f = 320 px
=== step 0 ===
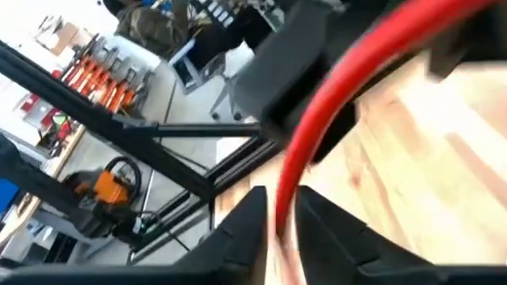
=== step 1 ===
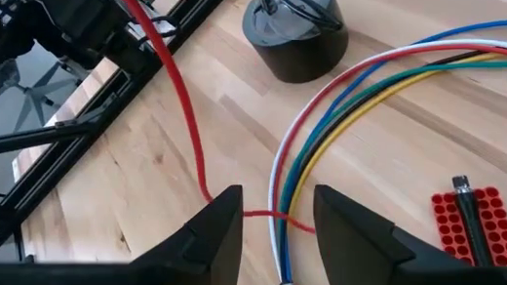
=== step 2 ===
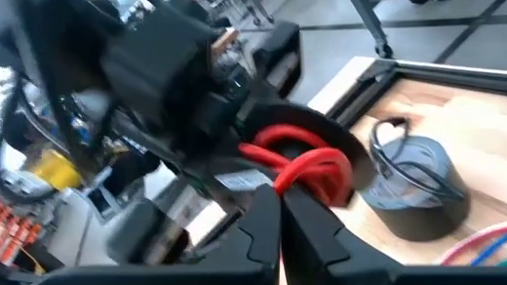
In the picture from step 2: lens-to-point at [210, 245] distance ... 60.5 cm
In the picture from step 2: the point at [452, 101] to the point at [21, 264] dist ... 420.9 cm
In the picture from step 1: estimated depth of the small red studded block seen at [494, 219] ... 22.9 cm
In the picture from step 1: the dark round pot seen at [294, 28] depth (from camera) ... 32.0 cm
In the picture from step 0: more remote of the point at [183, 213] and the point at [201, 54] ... The point at [201, 54]
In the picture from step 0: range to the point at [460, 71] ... 41.9 cm
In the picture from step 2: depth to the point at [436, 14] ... 204.2 cm
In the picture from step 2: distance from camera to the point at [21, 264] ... 332.1 cm
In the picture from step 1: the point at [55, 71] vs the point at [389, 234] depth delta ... 233.8 cm
